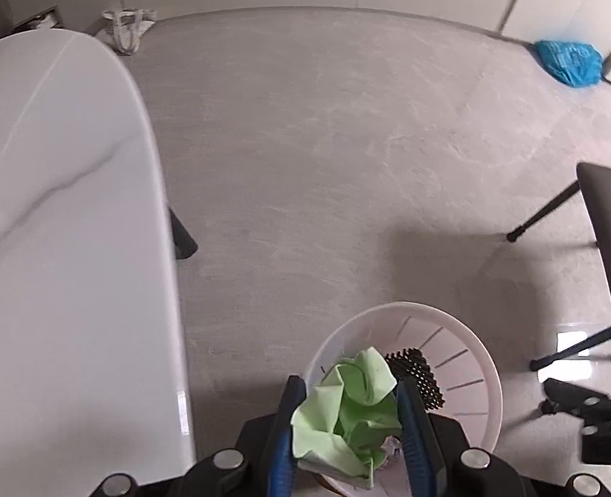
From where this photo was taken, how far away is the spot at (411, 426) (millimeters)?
~89 mm.
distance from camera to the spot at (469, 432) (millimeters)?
~433 mm.
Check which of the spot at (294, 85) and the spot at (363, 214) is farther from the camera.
The spot at (294, 85).
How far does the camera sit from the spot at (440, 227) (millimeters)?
~1119 mm.
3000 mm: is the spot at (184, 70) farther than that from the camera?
No.
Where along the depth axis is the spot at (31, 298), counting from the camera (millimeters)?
~221 mm.
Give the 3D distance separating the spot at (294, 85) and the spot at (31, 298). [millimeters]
~1357 mm.
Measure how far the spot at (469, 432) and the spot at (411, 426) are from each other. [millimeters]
~446 mm.
